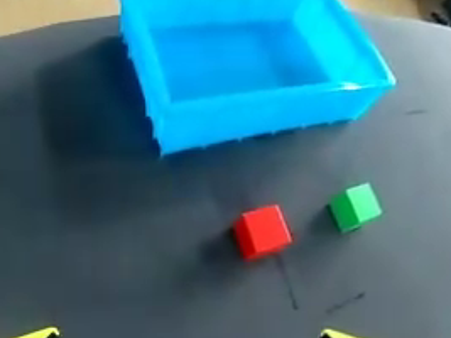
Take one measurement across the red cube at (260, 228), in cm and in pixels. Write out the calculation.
Real size ≈ 3.4 cm
Edge pixels: (255, 210), (268, 256)
Size in the image = √((268 − 255)² + (256 − 210)²) = 48 px
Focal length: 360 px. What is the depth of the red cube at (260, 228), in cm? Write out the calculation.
Depth = focal length × real size ÷ size in the image = 360 × 3.4 ÷ 48 = 25.5 cm
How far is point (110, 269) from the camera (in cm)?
25.4
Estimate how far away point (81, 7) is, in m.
1.302
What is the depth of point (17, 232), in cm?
25.3
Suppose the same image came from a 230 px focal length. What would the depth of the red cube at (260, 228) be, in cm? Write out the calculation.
Depth = focal length × real size ÷ size in the image = 230 × 3.4 ÷ 48 = 16.3 cm
